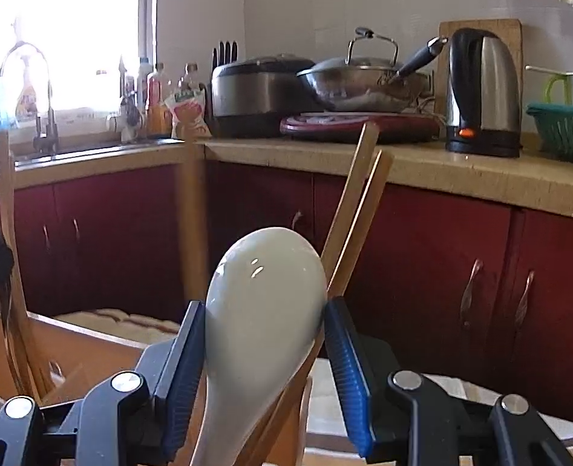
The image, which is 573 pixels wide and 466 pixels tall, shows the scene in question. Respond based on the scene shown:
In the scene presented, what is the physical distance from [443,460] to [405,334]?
54.7 centimetres

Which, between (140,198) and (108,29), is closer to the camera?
(140,198)

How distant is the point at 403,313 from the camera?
55.9cm

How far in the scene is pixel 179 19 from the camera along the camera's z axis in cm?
131.9

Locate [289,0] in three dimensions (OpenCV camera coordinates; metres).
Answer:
(0.025, -0.942, 1.299)

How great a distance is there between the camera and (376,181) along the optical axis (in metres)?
0.134

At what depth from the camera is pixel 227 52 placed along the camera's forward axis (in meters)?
1.157

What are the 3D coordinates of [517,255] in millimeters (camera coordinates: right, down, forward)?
(298, 31, 412)

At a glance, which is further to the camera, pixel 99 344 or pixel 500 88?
pixel 500 88

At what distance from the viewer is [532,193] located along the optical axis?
37.1 cm

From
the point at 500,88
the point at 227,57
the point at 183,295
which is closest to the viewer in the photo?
the point at 500,88

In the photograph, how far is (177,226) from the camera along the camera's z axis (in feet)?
2.896

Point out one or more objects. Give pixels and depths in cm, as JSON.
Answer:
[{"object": "white spoon", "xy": [264, 290], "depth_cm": 11.5}]

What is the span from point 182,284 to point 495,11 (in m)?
1.137

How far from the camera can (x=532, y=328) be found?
413mm

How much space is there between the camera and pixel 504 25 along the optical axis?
0.741m

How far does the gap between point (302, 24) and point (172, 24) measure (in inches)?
21.08

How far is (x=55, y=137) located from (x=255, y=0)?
3.488ft
